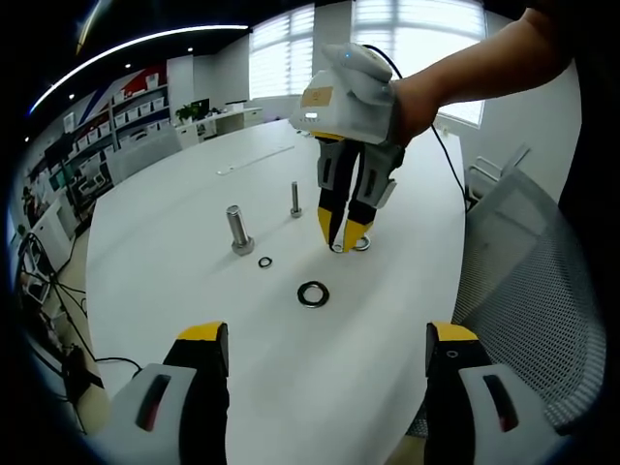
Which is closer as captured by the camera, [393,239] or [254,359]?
[254,359]

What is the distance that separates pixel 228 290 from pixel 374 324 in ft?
0.570

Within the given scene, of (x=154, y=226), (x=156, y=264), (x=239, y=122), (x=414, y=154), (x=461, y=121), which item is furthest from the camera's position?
(x=239, y=122)

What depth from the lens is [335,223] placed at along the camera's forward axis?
0.778ft

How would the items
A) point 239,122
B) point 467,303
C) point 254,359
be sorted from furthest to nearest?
point 239,122 > point 467,303 > point 254,359

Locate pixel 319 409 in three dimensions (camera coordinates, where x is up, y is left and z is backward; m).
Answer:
(-0.148, 0.000, -0.130)

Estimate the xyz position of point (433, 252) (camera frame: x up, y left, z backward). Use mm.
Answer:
(-23, -179, -284)

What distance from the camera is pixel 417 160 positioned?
64.5 cm

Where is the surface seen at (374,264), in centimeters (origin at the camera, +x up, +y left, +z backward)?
(-3.7, -7.4, -26.5)

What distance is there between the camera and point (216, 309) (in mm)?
204

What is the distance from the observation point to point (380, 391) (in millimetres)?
141

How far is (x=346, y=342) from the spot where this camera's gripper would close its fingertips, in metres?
0.085

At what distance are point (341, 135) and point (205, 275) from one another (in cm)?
23.5

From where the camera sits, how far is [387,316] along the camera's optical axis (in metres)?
0.205

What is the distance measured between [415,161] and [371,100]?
63.7cm

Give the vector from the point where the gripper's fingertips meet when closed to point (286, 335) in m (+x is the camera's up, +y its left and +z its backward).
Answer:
(-0.040, 0.036, -0.072)

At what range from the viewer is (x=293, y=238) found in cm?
30.2

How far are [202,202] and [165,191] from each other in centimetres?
19.5

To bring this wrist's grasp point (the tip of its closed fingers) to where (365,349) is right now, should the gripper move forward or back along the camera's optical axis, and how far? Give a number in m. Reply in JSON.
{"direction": "forward", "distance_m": 0.061}

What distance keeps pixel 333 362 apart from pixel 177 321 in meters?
0.181

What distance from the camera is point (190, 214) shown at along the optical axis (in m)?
0.353

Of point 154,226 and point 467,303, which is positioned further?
point 154,226

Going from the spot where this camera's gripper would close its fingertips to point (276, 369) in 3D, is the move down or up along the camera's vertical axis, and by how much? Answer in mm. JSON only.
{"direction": "down", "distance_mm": 64}

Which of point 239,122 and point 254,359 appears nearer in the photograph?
point 254,359

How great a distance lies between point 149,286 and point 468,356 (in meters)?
0.348

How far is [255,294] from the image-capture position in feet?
0.735

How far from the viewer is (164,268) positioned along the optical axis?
244mm
